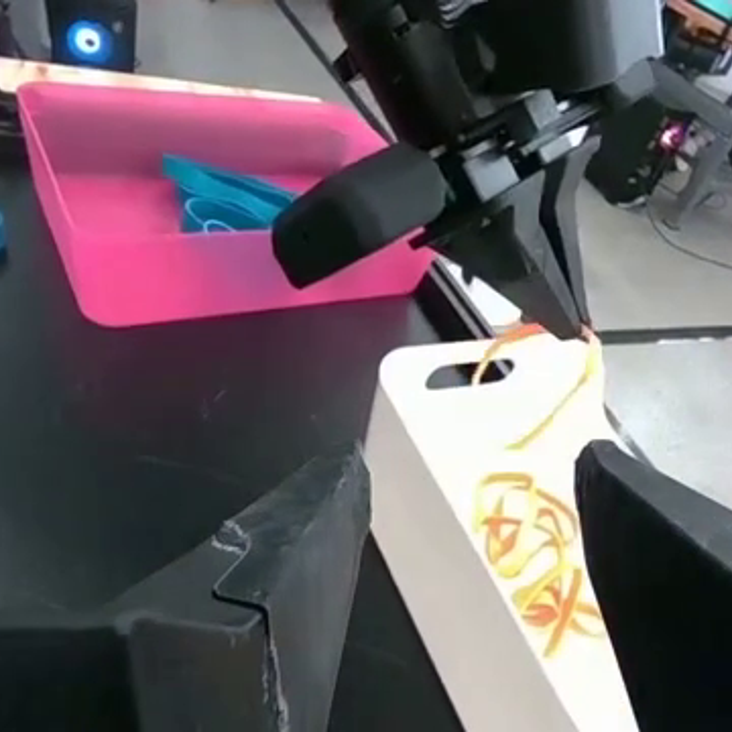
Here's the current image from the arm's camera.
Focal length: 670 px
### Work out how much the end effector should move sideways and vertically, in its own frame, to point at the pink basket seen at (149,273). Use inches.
left 6.2 and down 1.0

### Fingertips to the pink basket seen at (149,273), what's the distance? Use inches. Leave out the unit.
12.0

